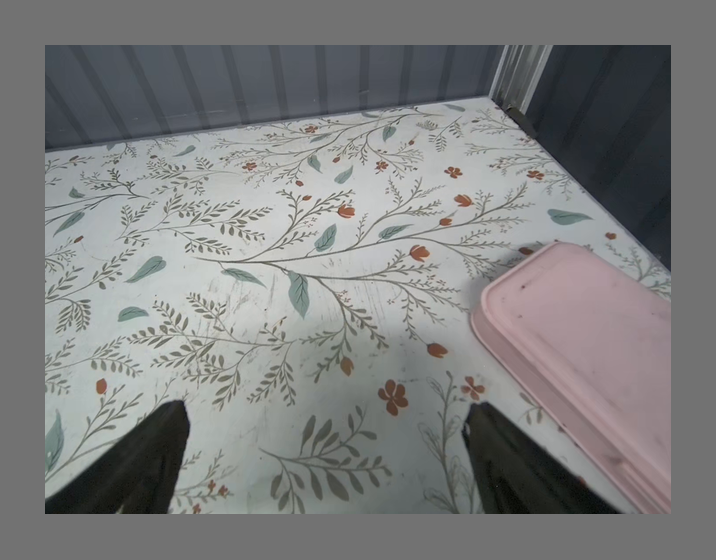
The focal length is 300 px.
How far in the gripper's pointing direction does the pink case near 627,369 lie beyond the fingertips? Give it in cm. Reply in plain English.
Something like 4.5 centimetres.
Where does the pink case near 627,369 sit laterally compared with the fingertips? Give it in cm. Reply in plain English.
That's 14.7 centimetres to the right.
